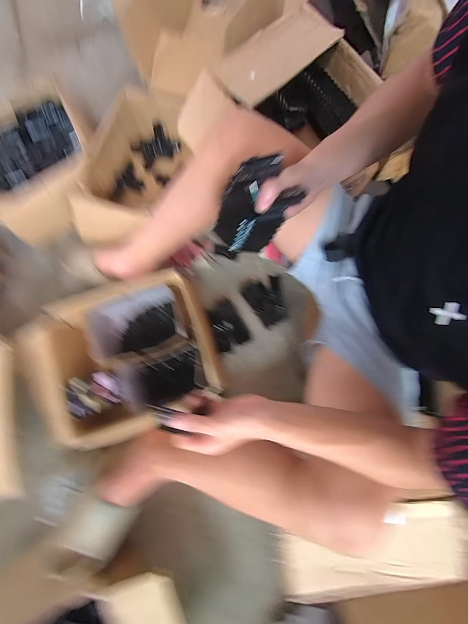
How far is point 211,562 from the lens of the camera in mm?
543

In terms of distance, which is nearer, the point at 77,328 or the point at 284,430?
the point at 284,430

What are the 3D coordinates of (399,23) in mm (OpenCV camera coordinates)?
(355, -620, 526)

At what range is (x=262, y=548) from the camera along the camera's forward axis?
0.549 meters

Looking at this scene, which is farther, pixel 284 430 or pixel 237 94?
pixel 237 94

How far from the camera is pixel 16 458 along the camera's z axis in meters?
0.492

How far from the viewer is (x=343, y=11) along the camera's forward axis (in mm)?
897

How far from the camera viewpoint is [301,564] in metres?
0.451

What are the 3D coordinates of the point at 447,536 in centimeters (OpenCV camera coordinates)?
(38.9, 40.8, 44.5)

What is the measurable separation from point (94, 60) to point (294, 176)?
1414mm

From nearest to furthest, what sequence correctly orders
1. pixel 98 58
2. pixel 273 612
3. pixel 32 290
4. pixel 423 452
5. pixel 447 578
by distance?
1. pixel 423 452
2. pixel 447 578
3. pixel 273 612
4. pixel 32 290
5. pixel 98 58

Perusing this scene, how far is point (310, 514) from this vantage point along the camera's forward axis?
0.353m

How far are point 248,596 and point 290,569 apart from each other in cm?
19.2

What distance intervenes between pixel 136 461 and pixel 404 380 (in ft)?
1.819

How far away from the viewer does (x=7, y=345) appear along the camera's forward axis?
0.522 meters

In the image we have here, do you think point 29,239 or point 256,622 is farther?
point 29,239

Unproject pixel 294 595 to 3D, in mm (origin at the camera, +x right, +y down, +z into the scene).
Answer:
(105, 496, 428)

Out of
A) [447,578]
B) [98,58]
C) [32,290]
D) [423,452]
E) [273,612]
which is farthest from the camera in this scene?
[98,58]

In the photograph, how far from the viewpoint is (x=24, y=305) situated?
0.679 m

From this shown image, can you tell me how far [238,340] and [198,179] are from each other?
389mm

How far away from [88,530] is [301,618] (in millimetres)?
480

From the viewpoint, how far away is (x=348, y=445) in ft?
1.076

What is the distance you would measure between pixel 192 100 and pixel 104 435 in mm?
744
